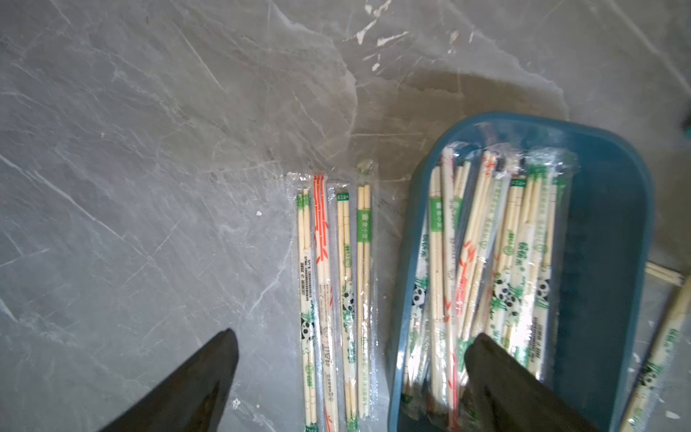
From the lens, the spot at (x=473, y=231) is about 0.212 m away.
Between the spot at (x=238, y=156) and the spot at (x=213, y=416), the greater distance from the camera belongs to the spot at (x=238, y=156).
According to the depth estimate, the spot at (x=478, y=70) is 0.217 m from the camera.
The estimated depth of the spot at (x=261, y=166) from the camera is 0.207 m.
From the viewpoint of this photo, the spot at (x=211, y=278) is 0.209 m away.
